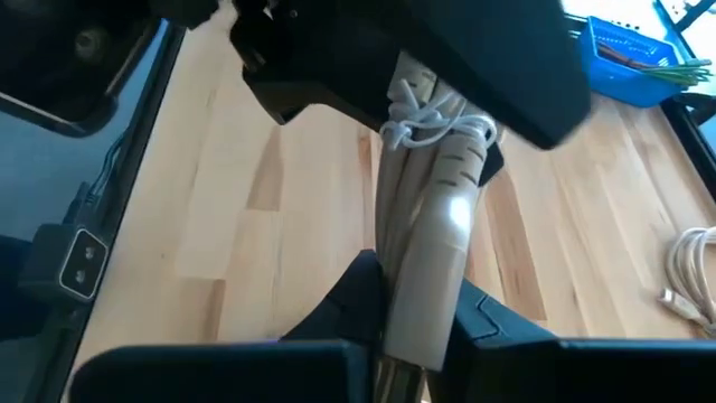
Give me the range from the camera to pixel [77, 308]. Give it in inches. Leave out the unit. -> 10.6
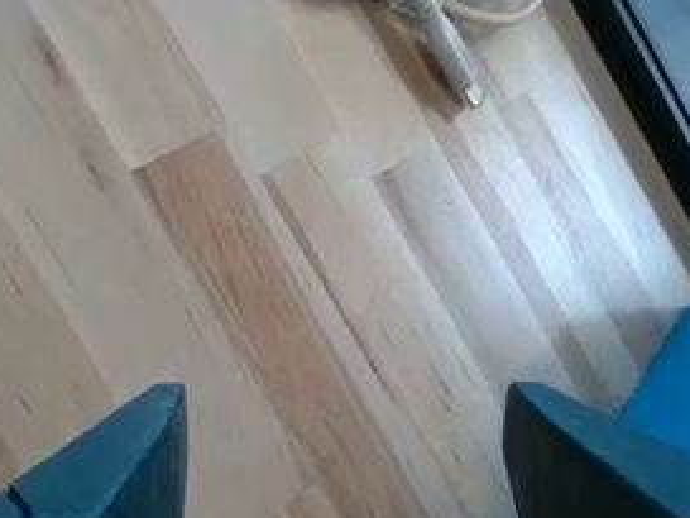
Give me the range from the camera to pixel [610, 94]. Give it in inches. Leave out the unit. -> 17.4
